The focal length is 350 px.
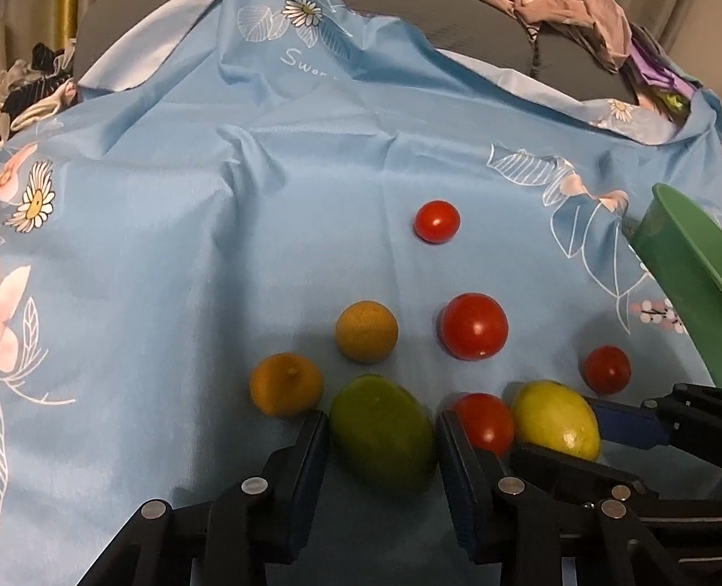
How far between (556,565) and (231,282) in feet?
0.49

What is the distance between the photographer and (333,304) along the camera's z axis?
0.16 m

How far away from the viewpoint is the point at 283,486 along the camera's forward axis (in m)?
0.07

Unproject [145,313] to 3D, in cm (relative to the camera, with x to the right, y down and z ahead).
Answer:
(-9.7, 0.7, 13.7)

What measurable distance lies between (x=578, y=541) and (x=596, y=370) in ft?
0.40

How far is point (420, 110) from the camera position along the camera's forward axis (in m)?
0.35

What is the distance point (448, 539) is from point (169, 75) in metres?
0.48

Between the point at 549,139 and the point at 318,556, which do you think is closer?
the point at 318,556

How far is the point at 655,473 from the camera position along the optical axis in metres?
0.12

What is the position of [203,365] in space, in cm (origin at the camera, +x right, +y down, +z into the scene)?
(-5.2, 2.3, 10.6)

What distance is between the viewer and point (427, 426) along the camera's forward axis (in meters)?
0.11

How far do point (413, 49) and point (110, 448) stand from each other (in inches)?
21.13

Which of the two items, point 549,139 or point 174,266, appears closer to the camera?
point 174,266

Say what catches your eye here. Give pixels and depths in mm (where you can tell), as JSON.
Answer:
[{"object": "blue cloth", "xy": [217, 282], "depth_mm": 131}, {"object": "green bowl", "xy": [712, 287]}, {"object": "green mango", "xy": [382, 432], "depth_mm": 99}]

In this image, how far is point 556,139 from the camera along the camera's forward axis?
418 mm

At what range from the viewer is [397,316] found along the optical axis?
0.548 feet

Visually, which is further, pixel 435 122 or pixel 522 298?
pixel 435 122

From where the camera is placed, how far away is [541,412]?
0.379 ft
